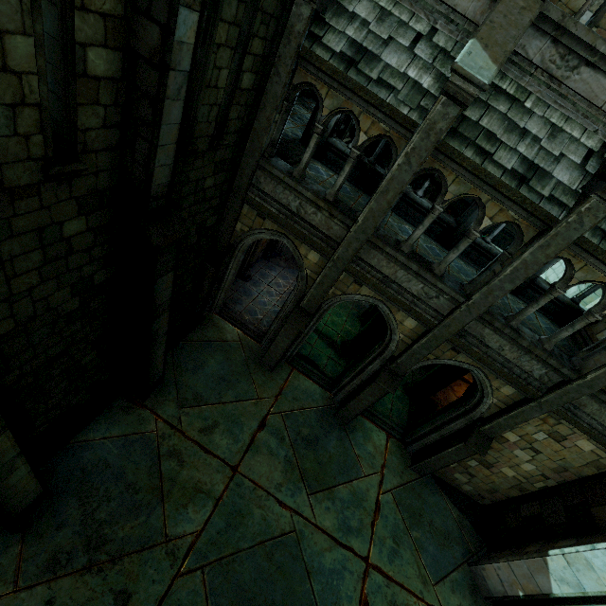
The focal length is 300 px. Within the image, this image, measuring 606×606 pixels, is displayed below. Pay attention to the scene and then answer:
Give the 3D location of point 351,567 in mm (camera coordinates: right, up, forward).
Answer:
(1257, -6820, 7809)

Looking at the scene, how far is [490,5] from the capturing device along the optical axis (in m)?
5.59

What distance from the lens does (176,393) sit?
8.72m

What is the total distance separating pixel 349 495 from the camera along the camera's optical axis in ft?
29.6

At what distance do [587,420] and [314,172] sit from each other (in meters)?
10.9

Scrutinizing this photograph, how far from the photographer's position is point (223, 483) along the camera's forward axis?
7766mm

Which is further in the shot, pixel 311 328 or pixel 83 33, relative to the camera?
pixel 311 328

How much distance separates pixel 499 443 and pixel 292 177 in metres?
9.64

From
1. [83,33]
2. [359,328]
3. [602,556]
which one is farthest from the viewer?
[359,328]

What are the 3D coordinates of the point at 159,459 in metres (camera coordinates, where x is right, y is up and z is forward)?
(-3.54, -3.87, 7.48)

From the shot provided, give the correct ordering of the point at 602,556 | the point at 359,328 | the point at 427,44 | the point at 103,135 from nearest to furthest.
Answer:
the point at 103,135 < the point at 427,44 < the point at 602,556 < the point at 359,328

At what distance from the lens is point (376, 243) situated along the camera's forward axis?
730 centimetres

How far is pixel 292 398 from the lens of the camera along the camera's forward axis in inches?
407

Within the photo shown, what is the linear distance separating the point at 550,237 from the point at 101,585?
35.7 ft

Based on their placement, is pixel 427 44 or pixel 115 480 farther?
pixel 115 480

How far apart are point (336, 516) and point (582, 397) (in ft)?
23.3

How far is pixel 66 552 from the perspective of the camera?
229 inches

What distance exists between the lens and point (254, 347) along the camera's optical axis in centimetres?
1105

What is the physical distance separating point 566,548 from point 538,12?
11.4 metres

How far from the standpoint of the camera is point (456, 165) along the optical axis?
6.04 meters

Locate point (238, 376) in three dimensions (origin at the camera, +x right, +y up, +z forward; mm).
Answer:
(-2134, -2414, 9969)

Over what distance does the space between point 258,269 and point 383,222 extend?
6.24m

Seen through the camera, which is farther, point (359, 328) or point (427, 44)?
point (359, 328)
